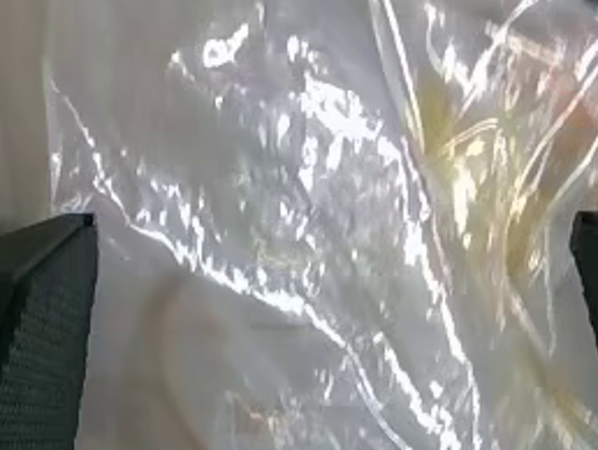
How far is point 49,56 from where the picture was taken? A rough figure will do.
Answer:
110 mm.
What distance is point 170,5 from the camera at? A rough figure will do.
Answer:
123 mm.
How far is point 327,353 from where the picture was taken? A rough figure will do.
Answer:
133 mm.
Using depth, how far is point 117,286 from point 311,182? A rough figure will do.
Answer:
38 mm.
